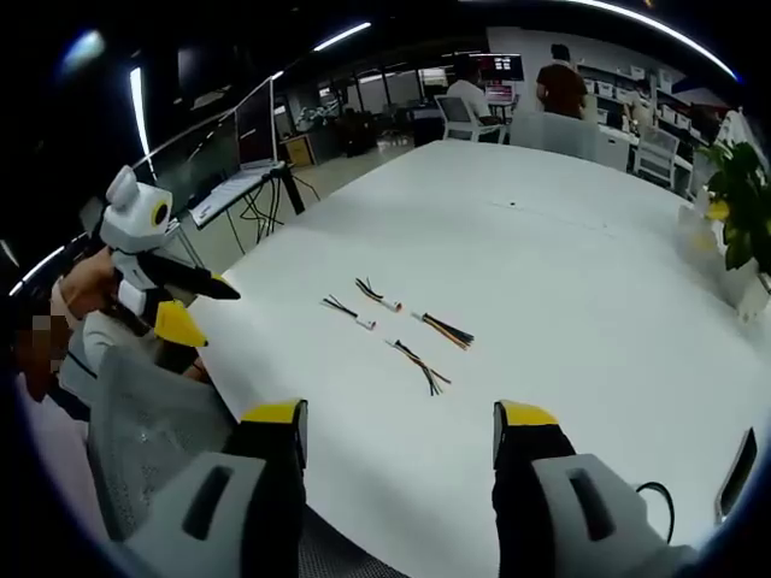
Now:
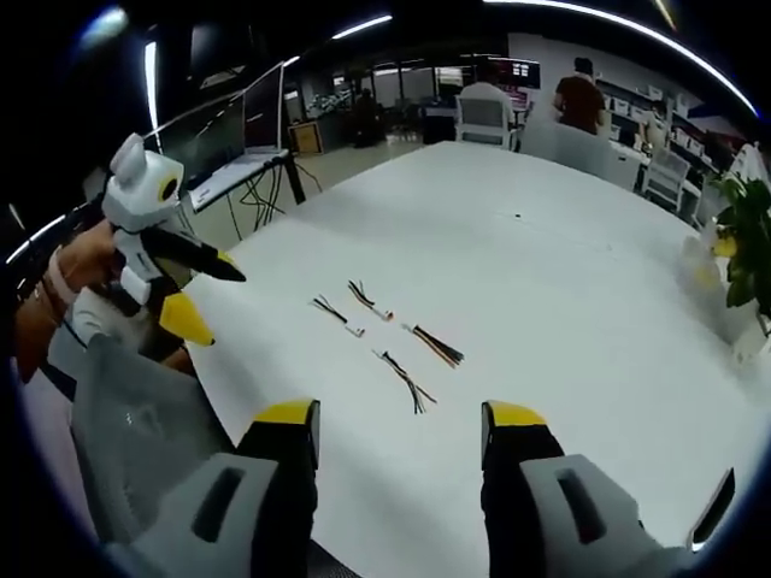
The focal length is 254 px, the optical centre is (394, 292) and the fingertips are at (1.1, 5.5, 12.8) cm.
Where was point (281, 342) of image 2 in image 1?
[293, 342]
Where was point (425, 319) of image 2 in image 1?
[434, 309]
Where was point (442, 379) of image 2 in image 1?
[455, 361]
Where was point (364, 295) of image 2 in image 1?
[371, 290]
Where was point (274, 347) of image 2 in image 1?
[286, 348]
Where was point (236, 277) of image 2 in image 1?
[232, 295]
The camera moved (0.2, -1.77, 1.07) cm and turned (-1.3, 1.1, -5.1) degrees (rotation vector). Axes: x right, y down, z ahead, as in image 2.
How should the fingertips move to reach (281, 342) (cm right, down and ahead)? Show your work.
Match in image 1: (293, 342)
Lens distortion: too large to triangulate
Depth by eye ≈ 29.9 cm
Right of the camera ≈ -14.6 cm
Down from the camera ≈ 6.4 cm
From the fingertips = (right, down, depth) - fingertips = (-14.6, 6.4, 29.9) - (1.1, 5.5, 12.8) = (-15.7, 0.9, 17.1) cm
Would the fingertips close on that exact spot? no
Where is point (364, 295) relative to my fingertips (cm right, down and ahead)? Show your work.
Match in image 1: (371, 290)
Lens distortion: small
Corrected for the turn = (371, 290) rotated by (1.3, -1.1, 5.1) degrees = (367, 282)
Disparity in y = 282 - 295 = -13 px
Pixels from centre = 282 - 292 = -10 px
Depth = (focal length × move down - pixels from centre × move ahead) / disparity = (254 × (-1.77) - (-10) × 1.07) / (-13) = (-449.58 - (-10.7)) / (-13) = -438.88 / (-13) = 33.8 cm
Right of the camera = (x - centre x) × depth / focal length = (364 - 394) × 33.8 / 254 = -4.0 cm
Down from the camera = (y - centre y) × depth / focal length = (295 - 292) × 33.8 / 254 = 0.4 cm
From the fingertips = (right, down, depth) - fingertips = (-4.0, 0.4, 33.8) - (1.1, 5.5, 12.8) = (-5.1, -5.1, 21.0) cm
Would the fingertips close on that exact spot? no
